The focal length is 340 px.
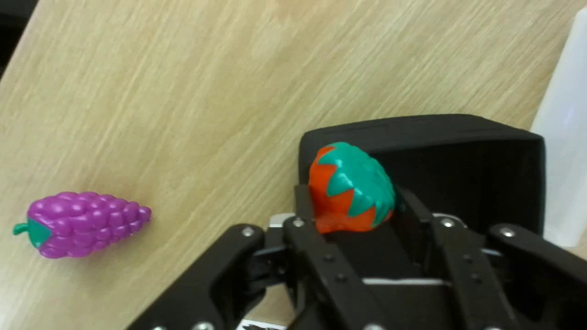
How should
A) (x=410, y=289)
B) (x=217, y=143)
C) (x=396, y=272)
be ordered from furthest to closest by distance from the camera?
(x=217, y=143) → (x=396, y=272) → (x=410, y=289)

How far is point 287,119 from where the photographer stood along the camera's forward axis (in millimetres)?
244

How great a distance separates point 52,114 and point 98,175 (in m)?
0.05

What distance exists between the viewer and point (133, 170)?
9.93 inches

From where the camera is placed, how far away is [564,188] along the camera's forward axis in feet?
0.84

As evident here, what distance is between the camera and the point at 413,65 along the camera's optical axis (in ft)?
0.77

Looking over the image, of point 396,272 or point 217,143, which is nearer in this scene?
point 396,272

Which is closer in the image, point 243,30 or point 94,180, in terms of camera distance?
point 243,30

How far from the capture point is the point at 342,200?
155mm

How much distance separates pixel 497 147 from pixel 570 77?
76 millimetres

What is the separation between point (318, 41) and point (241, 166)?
0.11 m

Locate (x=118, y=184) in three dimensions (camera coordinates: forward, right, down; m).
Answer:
(0.255, -0.132, 0.013)

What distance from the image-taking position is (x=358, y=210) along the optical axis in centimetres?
15.3

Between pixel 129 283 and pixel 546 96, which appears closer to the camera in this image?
pixel 546 96

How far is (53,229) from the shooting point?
8.62 inches

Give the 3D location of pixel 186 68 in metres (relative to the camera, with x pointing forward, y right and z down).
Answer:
(0.232, -0.073, -0.068)

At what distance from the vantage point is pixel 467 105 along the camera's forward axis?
244 mm

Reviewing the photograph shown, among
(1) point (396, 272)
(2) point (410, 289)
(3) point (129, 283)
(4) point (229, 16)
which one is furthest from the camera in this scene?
(3) point (129, 283)

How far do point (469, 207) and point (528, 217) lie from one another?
0.163 ft

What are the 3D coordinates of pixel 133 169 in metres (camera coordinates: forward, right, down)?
(0.252, -0.120, 0.002)

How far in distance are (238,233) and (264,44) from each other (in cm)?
15.5

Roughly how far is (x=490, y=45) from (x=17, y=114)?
334mm

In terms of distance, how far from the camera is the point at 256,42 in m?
0.23
